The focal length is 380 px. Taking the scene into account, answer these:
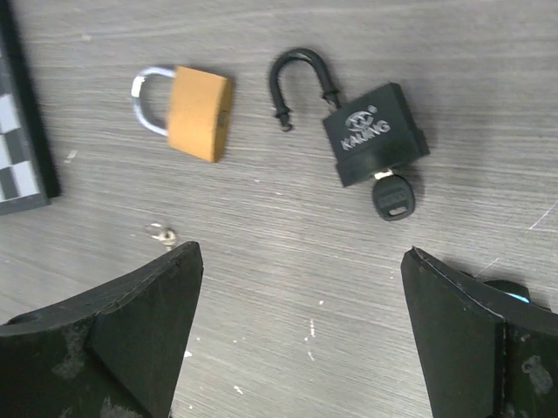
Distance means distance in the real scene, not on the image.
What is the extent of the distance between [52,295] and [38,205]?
132 millimetres

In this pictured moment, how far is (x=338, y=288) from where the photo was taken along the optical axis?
0.935ft

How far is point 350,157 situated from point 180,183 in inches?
6.79

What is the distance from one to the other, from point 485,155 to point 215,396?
0.33 metres

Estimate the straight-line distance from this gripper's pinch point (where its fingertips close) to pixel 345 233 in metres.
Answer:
0.13

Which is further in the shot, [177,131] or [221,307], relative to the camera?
[221,307]

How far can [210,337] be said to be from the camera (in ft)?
1.20

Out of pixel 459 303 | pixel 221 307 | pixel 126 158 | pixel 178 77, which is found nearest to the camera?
pixel 459 303

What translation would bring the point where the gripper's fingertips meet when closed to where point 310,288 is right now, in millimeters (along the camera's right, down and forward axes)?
(17, 46, 149)

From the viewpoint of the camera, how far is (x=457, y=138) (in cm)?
22.3

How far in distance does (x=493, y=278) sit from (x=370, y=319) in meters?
0.09

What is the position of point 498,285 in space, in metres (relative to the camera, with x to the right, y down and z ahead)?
(0.136, 0.047, 0.223)

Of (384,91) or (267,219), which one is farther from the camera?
(267,219)

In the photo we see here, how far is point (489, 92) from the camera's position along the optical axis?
0.21 metres

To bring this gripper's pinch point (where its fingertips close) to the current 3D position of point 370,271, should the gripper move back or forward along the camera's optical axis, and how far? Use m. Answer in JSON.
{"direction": "forward", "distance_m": 0.120}

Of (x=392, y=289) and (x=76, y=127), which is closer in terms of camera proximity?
(x=392, y=289)

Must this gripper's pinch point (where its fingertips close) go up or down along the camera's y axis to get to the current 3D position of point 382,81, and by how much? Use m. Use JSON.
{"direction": "up", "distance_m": 0.100}

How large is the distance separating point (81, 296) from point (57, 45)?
39.1 cm

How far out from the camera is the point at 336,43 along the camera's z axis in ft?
0.82

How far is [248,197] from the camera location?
31.1 centimetres

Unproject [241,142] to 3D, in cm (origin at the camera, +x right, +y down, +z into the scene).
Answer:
(-2.9, -5.3, 30.4)

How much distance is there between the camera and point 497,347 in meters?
0.07

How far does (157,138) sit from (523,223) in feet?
0.98

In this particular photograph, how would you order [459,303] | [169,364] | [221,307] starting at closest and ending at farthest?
[459,303] → [169,364] → [221,307]

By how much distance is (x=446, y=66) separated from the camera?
219mm

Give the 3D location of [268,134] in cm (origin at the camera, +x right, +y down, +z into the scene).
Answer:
(-0.7, -5.7, 29.0)

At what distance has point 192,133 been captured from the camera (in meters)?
0.31
